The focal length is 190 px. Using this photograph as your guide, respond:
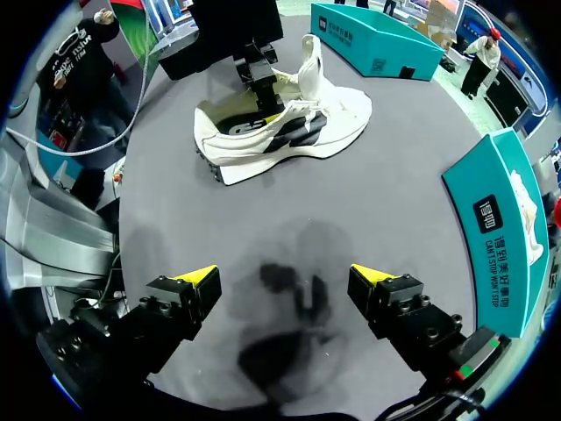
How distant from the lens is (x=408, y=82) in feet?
1.176

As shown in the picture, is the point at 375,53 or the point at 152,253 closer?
the point at 152,253

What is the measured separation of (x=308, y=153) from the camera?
10.67 inches

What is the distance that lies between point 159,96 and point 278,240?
0.529 metres

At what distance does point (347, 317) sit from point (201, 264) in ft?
0.703

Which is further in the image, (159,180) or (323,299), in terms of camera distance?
(159,180)

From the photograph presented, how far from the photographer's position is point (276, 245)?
0.788 ft

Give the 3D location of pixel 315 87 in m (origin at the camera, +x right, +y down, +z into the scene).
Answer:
(0.039, -0.148, 0.205)

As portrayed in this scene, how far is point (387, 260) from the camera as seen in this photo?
22.3 centimetres

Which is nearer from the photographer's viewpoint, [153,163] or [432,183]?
[432,183]

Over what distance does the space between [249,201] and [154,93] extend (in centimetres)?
51.1

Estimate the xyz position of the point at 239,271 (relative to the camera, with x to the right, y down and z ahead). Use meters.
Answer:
(-0.059, 0.092, 0.230)

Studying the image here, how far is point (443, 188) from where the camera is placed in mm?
252

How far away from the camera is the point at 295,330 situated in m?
0.199

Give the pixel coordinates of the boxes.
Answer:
(377, 39)

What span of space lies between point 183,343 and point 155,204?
0.778 feet

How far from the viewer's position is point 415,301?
0.060 m

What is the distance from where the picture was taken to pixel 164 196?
0.900ft
